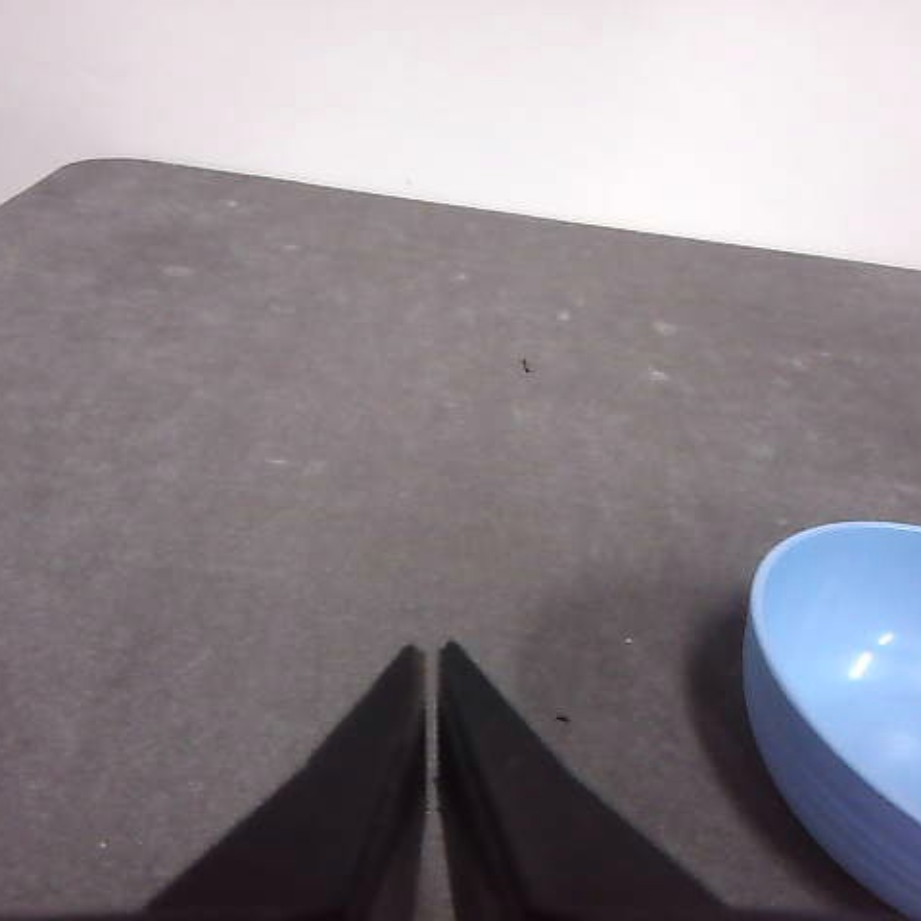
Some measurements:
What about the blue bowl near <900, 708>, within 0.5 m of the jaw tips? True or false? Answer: True
